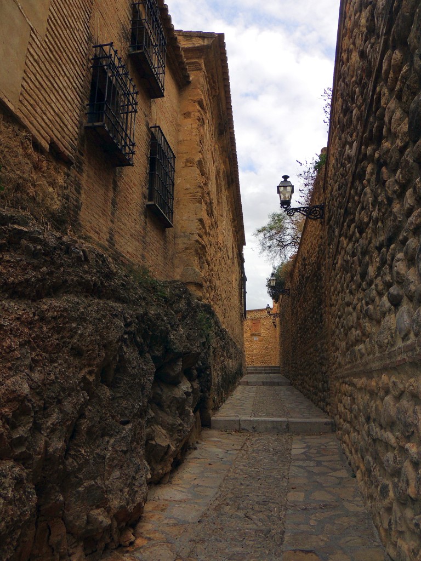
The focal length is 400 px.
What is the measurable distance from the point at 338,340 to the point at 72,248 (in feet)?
11.7

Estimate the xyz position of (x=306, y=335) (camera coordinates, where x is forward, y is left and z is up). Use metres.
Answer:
(9.30, -2.25, -1.29)

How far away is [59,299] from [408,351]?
6.91 ft

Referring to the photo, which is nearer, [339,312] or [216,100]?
[339,312]

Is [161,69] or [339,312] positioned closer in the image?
[339,312]

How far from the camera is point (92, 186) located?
176 inches

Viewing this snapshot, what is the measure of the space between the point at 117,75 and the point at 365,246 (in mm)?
3727

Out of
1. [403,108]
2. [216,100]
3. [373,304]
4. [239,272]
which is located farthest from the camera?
[239,272]

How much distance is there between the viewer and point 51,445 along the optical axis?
2.19m

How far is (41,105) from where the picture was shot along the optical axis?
3.64 meters

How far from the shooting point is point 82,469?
2471 millimetres

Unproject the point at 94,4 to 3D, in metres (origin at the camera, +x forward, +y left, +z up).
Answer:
(4.73, 1.38, 3.29)

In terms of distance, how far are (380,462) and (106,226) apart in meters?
3.66

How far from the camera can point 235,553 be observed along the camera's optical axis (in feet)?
8.63

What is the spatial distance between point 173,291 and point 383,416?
10.3 ft

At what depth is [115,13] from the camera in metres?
5.31

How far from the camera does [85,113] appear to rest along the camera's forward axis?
4375mm

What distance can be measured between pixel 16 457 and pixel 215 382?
573 cm

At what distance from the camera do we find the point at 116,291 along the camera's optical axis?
134 inches

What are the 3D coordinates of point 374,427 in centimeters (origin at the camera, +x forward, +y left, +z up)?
(297, -123, -110)

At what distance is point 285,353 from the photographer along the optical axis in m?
16.7

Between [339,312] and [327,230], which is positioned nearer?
[339,312]

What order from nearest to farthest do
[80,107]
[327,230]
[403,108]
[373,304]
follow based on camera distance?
[403,108], [373,304], [80,107], [327,230]
